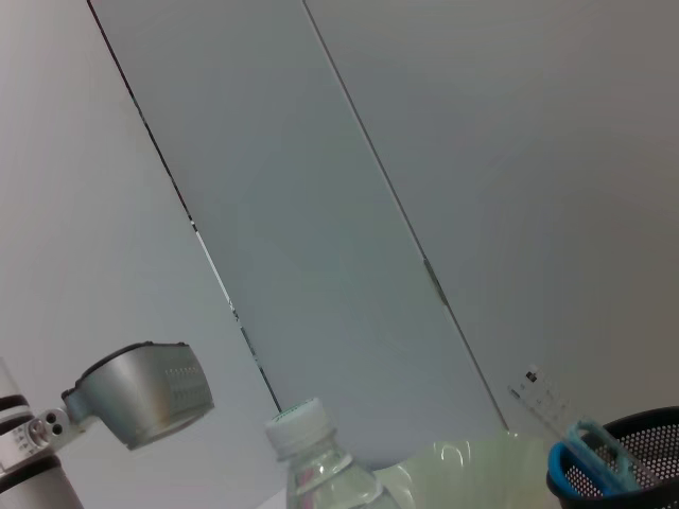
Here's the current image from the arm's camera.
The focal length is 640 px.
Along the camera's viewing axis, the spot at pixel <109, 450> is 31.0 in out.
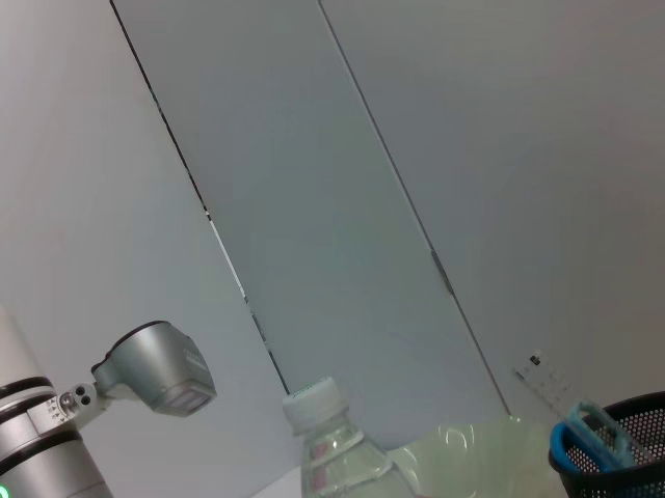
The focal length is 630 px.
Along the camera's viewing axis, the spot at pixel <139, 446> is 31.7 in out.
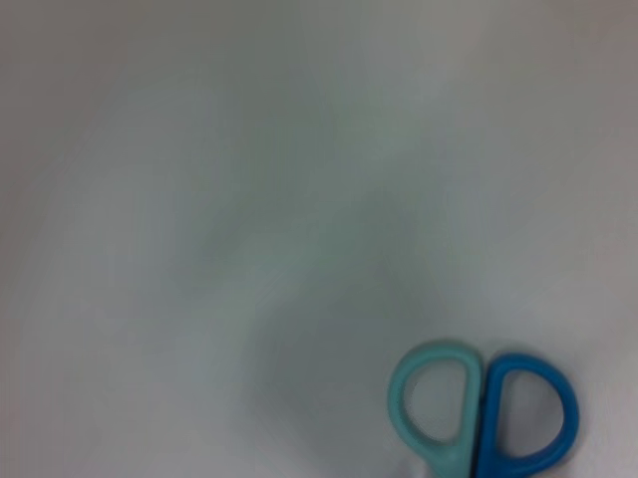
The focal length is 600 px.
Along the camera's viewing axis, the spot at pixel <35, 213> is 7.6 in out.
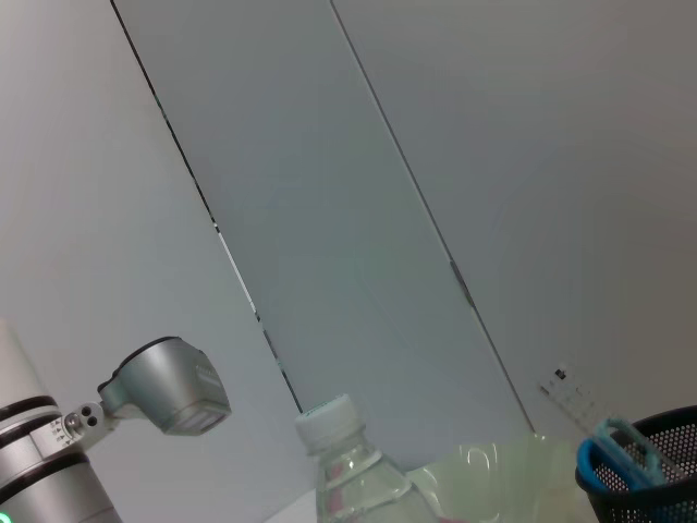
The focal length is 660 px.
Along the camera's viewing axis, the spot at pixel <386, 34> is 23.0 in out.
